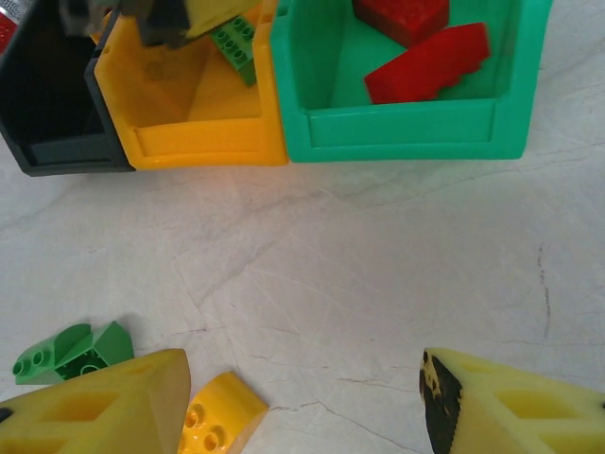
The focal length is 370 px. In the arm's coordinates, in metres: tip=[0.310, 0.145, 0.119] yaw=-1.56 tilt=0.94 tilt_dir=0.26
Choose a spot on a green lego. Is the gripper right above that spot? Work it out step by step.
Green lego: at (233, 35)
Where the gripper would land: (373, 384)
Offset right in the image ≈ -0.079 m
Offset up in the image ≈ 0.253 m
Image right, in the arm's axes = (cos(yaw), sin(yaw)) = (cos(-1.56), sin(-1.56)) = (0.011, -1.000)
Image up, in the arm's axes = (-sin(yaw), cos(yaw)) = (1.000, 0.011)
Move = offset right × image right + offset up × image up = -0.079 × (0.011, -1.000) + 0.253 × (1.000, 0.011) = (0.252, 0.082) m
Target = tip + move = (0.310, 0.145) + (0.252, 0.082) = (0.562, 0.227) m
Distance to move = √(0.252² + 0.082²) = 0.265 m
Lined up (within 0.02 m)? 0.265 ≥ 0.02, so no
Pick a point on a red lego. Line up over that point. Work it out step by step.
Red lego: at (436, 63)
Where the gripper would land: (373, 384)
Offset right in the image ≈ 0.058 m
Offset up in the image ≈ 0.168 m
Image right, in the arm's axes = (cos(yaw), sin(yaw)) = (cos(-1.56), sin(-1.56)) = (0.011, -1.000)
Image up, in the arm's axes = (-sin(yaw), cos(yaw)) = (1.000, 0.011)
Move = offset right × image right + offset up × image up = 0.058 × (0.011, -1.000) + 0.168 × (1.000, 0.011) = (0.169, -0.056) m
Target = tip + move = (0.310, 0.145) + (0.169, -0.056) = (0.479, 0.089) m
Distance to move = √(0.169² + (-0.056)²) = 0.178 m
Lined up to begin with (within 0.02 m)? 0.178 ≥ 0.02, so no
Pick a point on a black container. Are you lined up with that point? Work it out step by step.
Black container: at (58, 130)
Where the gripper would land: (373, 384)
Offset right in the image ≈ -0.250 m
Offset up in the image ≈ 0.211 m
Image right, in the arm's axes = (cos(yaw), sin(yaw)) = (cos(-1.56), sin(-1.56)) = (0.011, -1.000)
Image up, in the arm's axes = (-sin(yaw), cos(yaw)) = (1.000, 0.011)
Move = offset right × image right + offset up × image up = -0.250 × (0.011, -1.000) + 0.211 × (1.000, 0.011) = (0.208, 0.252) m
Target = tip + move = (0.310, 0.145) + (0.208, 0.252) = (0.518, 0.397) m
Distance to move = √(0.208² + 0.252²) = 0.327 m
Lined up (within 0.02 m)? 0.327 ≥ 0.02, so no
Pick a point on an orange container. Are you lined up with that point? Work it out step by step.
Orange container: at (183, 111)
Where the gripper would land: (373, 384)
Offset right in the image ≈ -0.128 m
Offset up in the image ≈ 0.204 m
Image right, in the arm's axes = (cos(yaw), sin(yaw)) = (cos(-1.56), sin(-1.56)) = (0.011, -1.000)
Image up, in the arm's axes = (-sin(yaw), cos(yaw)) = (1.000, 0.011)
Move = offset right × image right + offset up × image up = -0.128 × (0.011, -1.000) + 0.204 × (1.000, 0.011) = (0.203, 0.130) m
Target = tip + move = (0.310, 0.145) + (0.203, 0.130) = (0.513, 0.275) m
Distance to move = √(0.203² + 0.130²) = 0.241 m
Lined up (within 0.02 m)? 0.241 ≥ 0.02, so no
